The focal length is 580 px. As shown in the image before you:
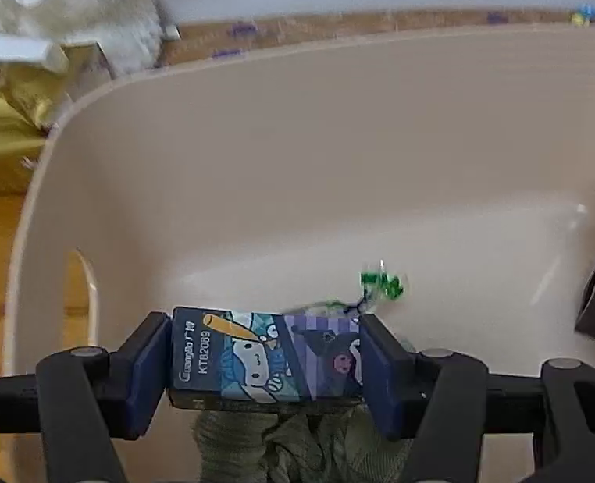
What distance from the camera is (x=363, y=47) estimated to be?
238mm

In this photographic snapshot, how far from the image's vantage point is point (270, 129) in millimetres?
255

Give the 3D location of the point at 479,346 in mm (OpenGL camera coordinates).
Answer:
(86, -50, -263)

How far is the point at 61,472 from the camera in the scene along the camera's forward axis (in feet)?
0.21

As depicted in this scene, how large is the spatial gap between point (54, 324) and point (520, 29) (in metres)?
0.23

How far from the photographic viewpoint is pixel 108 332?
0.22m

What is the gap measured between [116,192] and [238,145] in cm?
5.8

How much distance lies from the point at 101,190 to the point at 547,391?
7.60 inches

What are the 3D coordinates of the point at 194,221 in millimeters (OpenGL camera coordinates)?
(-49, 10, -278)

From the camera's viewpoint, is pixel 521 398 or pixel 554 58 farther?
pixel 554 58

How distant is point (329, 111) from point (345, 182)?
0.138 ft

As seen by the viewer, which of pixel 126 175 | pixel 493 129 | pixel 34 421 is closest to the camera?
pixel 34 421

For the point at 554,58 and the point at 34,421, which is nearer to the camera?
the point at 34,421

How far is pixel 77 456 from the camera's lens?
0.225ft

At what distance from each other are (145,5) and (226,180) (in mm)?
240

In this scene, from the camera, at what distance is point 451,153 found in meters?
0.28

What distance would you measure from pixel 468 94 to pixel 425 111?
23mm

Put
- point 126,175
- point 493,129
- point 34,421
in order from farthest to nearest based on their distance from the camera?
point 493,129, point 126,175, point 34,421

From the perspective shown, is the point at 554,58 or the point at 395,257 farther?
the point at 395,257

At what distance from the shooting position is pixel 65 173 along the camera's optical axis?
20.1cm

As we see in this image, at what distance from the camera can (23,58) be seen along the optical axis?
0.29 meters

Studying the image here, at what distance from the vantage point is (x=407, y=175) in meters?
0.29

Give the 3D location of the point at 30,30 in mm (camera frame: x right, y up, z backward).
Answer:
(-188, 147, -363)
